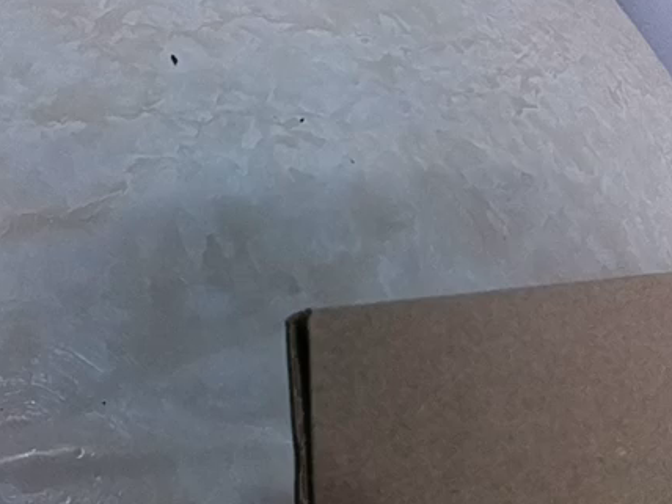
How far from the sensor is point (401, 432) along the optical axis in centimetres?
6.1

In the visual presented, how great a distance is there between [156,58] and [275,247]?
108mm

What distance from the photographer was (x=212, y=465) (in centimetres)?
16.6

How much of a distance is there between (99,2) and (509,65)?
0.264 m

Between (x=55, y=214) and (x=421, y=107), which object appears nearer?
(x=55, y=214)

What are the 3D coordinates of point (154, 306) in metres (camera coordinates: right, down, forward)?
(-0.062, 0.018, 0.183)

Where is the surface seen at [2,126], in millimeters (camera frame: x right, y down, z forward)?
(-132, -52, 190)

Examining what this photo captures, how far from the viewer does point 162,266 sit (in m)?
0.192

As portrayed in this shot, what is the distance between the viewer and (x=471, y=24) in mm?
365

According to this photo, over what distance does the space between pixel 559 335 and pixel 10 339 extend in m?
0.163

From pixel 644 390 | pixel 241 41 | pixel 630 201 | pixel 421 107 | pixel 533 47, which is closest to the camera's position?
pixel 644 390

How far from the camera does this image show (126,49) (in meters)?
0.232

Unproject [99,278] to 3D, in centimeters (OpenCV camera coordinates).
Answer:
(-8.2, 0.9, 18.0)

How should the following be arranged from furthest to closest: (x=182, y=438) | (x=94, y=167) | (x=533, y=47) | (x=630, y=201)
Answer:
(x=533, y=47)
(x=630, y=201)
(x=94, y=167)
(x=182, y=438)

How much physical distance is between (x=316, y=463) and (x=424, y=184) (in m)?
0.218

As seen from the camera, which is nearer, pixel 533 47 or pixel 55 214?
pixel 55 214

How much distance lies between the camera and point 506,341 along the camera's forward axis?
6.7 cm

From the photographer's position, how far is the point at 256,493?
166 millimetres

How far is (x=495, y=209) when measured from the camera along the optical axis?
0.277 meters

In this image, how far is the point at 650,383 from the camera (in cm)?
6.2

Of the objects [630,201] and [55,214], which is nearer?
[55,214]

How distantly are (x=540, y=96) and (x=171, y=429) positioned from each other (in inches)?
12.47

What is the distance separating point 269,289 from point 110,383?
0.068 m
